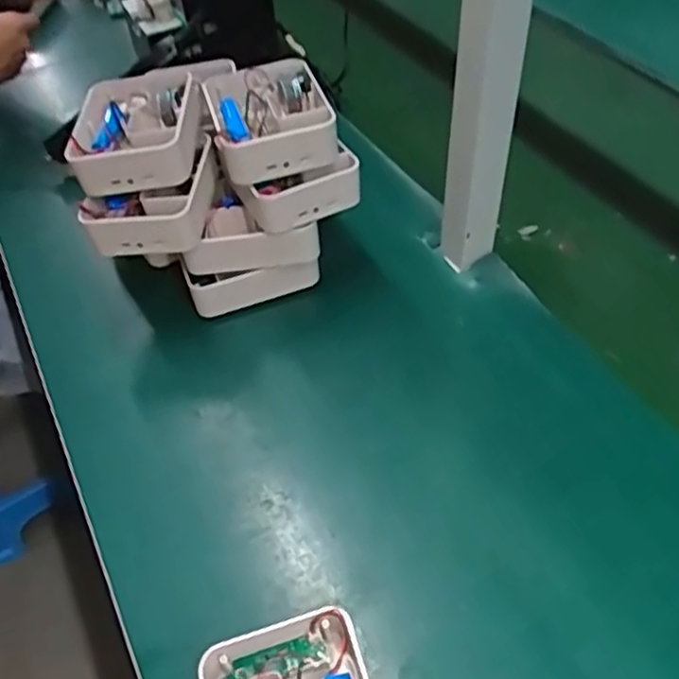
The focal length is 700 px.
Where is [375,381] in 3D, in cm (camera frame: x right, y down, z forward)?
(3.2, 3.7, 62.3)

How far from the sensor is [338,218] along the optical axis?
0.649 metres

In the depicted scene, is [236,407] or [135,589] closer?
[135,589]

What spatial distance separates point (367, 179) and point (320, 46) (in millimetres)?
444

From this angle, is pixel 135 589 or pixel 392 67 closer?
pixel 135 589

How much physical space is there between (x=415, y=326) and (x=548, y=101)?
0.323 meters

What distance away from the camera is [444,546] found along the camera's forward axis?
1.695 ft

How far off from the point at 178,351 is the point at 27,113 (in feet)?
1.607

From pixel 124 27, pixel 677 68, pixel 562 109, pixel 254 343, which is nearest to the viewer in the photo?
pixel 254 343

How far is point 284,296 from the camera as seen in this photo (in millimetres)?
697

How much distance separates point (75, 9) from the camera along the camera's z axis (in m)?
1.114

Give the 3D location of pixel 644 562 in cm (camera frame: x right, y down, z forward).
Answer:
(21.5, 15.7, 49.6)

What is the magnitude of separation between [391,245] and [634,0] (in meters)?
0.562

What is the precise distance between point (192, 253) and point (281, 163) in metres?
0.114

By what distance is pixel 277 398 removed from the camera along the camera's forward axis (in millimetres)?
630

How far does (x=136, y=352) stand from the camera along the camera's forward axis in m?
0.695

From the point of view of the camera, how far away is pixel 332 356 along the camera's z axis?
65.2cm

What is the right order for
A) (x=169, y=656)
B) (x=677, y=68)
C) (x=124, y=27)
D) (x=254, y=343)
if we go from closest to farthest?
1. (x=169, y=656)
2. (x=254, y=343)
3. (x=677, y=68)
4. (x=124, y=27)

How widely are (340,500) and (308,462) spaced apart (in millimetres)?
45

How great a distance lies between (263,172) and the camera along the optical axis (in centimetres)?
59.6

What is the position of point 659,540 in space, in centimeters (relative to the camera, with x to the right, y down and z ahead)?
(23.1, 14.5, 50.8)

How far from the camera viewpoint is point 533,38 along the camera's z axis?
77.0 cm

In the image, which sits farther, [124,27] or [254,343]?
[124,27]
